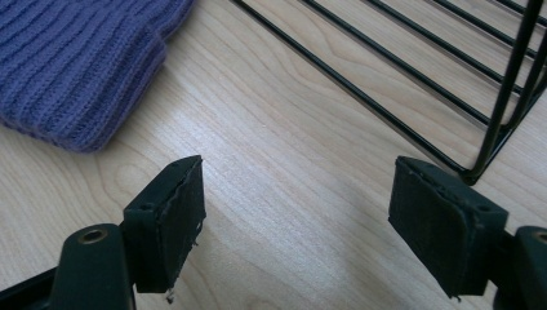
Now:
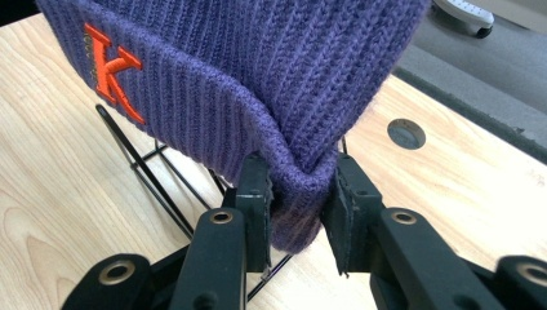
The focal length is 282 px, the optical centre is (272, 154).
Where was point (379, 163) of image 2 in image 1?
out of view
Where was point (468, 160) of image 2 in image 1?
out of view
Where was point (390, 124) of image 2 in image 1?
out of view
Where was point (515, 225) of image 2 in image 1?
out of view
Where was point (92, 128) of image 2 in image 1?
out of view
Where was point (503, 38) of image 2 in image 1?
out of view
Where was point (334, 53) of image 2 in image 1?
moved
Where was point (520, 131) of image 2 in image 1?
out of view
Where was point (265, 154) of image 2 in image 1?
moved
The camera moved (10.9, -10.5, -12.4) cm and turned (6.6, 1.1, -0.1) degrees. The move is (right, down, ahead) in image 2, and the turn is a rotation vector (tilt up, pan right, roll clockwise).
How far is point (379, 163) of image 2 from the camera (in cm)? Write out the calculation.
In image 1: out of view, so can't triangulate
Estimated depth ≈ 33.2 cm
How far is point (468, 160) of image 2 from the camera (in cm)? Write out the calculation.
In image 1: out of view, so can't triangulate
Estimated depth ≈ 34.1 cm
